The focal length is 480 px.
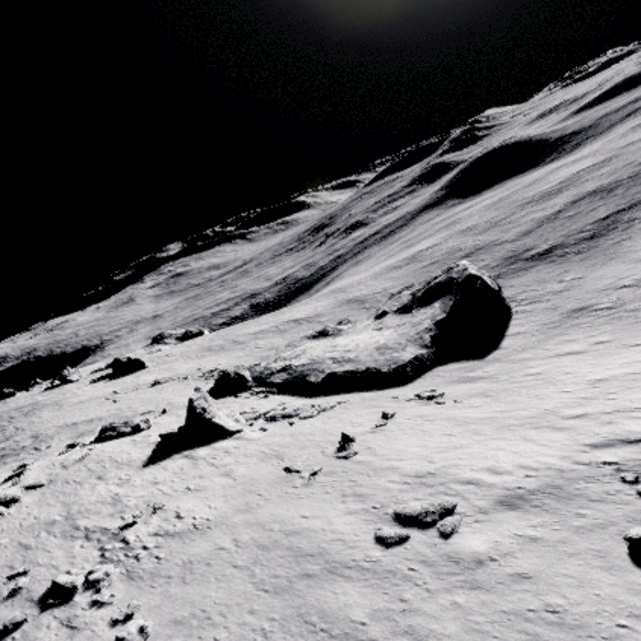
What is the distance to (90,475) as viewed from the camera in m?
24.9

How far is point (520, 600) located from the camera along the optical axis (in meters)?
12.4

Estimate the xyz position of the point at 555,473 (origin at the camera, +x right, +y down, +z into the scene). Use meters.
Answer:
(8.15, 5.29, 17.63)

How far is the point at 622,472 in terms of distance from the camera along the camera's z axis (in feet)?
55.4

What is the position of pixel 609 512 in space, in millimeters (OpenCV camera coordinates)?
(8444, 5594, 14938)

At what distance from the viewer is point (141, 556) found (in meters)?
17.5

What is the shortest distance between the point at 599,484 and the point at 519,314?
101 ft

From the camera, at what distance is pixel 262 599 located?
1424 centimetres

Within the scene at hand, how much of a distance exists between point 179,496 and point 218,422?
724cm

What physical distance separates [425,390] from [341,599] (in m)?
18.6

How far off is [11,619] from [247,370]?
98.6ft

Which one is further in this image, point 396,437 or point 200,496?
point 396,437

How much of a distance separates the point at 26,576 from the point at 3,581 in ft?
2.89

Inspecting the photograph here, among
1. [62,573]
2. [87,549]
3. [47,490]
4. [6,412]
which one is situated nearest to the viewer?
[62,573]

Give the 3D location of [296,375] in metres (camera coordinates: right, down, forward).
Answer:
(-2.10, 4.48, 40.77)

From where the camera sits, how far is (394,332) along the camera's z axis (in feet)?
146

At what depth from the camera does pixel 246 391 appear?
42.7 m

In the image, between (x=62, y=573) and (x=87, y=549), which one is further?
(x=87, y=549)

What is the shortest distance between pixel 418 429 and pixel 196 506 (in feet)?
36.1

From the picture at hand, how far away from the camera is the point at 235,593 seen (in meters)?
14.7

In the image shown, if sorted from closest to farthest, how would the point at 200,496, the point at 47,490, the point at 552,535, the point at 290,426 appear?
the point at 552,535 → the point at 200,496 → the point at 47,490 → the point at 290,426

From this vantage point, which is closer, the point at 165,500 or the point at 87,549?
the point at 87,549

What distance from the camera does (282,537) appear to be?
17.1 m
